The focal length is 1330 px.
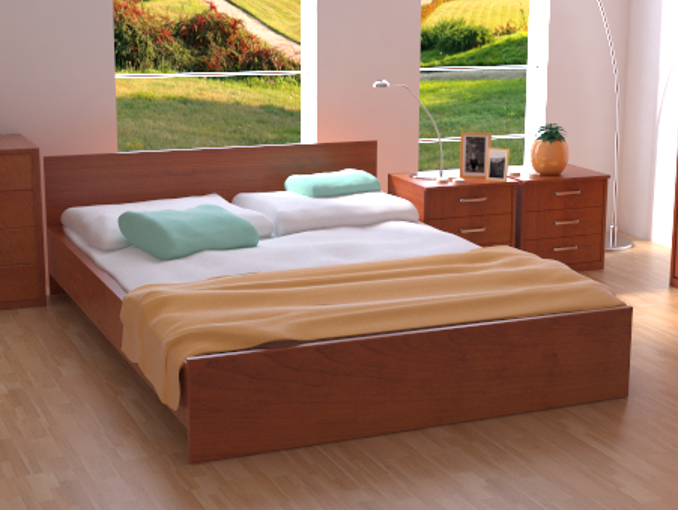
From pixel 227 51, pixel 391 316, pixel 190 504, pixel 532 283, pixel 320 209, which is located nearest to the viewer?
pixel 190 504

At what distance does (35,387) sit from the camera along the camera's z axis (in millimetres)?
4301

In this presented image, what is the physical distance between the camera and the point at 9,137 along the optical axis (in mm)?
5391

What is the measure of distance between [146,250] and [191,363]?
48.1 inches

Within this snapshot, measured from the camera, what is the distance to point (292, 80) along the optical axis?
804cm

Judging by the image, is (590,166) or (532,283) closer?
(532,283)

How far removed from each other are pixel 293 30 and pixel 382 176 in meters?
2.13

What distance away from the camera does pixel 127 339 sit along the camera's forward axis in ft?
13.8

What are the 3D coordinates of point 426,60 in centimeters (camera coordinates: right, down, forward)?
(54, -119, 816)

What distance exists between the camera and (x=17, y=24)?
17.7 ft

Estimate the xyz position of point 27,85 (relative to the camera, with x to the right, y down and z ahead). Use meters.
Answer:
(-1.25, -0.69, 5.47)

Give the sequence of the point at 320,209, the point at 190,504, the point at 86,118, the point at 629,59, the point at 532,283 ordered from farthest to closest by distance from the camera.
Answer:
the point at 629,59
the point at 86,118
the point at 320,209
the point at 532,283
the point at 190,504

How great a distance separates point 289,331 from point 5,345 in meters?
1.44

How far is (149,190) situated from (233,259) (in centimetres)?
98

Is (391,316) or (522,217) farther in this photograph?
(522,217)

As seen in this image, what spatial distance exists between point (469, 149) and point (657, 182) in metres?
1.22

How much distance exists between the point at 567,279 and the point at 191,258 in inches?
51.1

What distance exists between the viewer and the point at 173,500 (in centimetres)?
342

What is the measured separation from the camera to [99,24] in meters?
5.53

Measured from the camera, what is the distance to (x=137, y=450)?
3756 millimetres

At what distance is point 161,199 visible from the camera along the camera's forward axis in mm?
5518

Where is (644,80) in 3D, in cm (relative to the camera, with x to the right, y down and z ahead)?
(149, -85, 642)

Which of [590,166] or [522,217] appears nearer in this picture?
[522,217]
